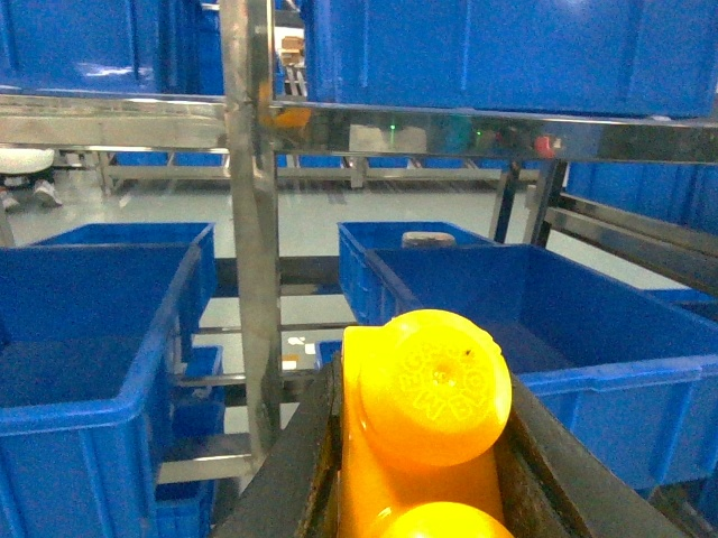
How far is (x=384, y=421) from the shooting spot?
71 mm

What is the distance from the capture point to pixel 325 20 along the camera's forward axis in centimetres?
44.1

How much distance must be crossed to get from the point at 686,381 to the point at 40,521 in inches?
24.37

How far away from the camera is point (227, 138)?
1.314 ft

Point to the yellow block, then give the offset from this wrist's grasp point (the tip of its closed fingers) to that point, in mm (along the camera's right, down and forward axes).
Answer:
[433, 387], offset (1, -6, -31)

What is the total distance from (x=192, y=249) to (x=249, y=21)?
0.484m

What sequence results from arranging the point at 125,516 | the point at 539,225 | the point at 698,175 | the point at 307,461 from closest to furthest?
the point at 307,461 → the point at 125,516 → the point at 698,175 → the point at 539,225

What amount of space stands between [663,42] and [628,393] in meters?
0.378

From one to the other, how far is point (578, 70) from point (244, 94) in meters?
0.348

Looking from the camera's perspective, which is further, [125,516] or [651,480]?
[651,480]

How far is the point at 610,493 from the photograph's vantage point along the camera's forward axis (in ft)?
0.202

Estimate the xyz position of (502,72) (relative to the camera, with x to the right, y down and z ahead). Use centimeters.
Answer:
(13.7, -21.5, 46.0)

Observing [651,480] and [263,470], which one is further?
[651,480]

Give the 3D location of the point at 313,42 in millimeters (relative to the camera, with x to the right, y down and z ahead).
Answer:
(-60, -256, 479)

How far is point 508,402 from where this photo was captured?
2.89 inches

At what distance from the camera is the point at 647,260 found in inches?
36.66

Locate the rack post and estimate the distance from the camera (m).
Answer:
(252, 224), 0.431 m

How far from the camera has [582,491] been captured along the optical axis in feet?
0.205

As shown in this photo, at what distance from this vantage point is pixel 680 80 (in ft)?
1.633
